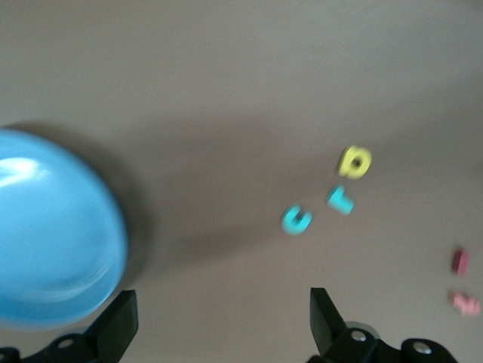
Which half of the frame is the better place to drop a tool that must not touch the yellow a-shaped letter at 356,159, right or left? Left.
Would taping a card over the left half of the image leave the blue plate at 64,237 mostly uncovered? No.
